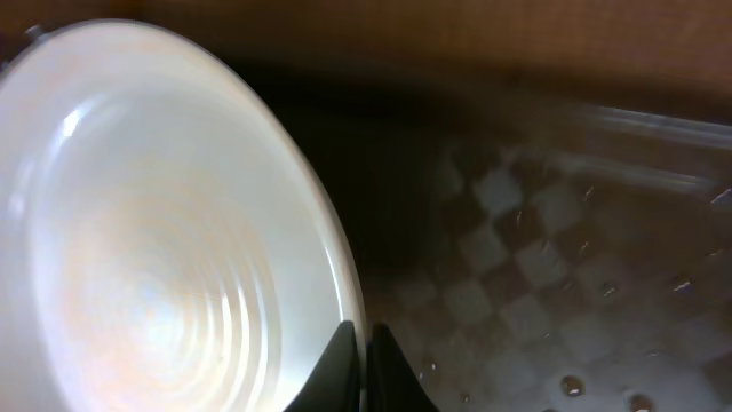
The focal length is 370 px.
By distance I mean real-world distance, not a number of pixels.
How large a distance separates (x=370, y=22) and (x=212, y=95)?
0.187ft

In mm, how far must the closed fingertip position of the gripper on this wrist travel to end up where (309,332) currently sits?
21

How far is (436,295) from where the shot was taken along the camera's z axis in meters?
0.122

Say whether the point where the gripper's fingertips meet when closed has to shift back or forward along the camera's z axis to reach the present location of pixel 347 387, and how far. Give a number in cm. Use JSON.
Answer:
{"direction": "back", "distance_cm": 3.1}

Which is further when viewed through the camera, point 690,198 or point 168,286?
point 168,286

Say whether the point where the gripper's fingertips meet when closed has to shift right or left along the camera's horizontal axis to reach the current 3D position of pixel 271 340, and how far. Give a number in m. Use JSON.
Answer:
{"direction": "left", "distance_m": 0.028}

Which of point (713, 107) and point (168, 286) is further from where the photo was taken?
point (168, 286)

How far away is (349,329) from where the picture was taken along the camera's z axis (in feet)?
0.285

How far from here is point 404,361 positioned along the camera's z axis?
2.80 inches

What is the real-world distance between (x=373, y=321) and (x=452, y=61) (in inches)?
3.53

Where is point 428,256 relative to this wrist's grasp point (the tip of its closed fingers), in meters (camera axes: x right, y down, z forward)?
(0.022, -0.018, 0.027)

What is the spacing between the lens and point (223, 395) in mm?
120

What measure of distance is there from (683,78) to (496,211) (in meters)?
0.062

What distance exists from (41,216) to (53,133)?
33mm

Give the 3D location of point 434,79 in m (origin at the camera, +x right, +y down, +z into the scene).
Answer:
(0.023, -0.040, 0.120)

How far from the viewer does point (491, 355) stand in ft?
0.388

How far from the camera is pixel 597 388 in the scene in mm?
110

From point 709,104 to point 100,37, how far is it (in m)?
0.180

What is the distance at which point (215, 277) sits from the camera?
0.391 ft

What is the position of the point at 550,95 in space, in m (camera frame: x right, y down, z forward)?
(0.057, -0.033, 0.111)

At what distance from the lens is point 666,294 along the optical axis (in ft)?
0.346

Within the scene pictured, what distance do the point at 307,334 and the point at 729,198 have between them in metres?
0.124

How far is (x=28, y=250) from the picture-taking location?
5.64 inches

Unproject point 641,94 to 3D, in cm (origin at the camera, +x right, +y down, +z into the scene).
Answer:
(8.0, -3.2, 10.5)
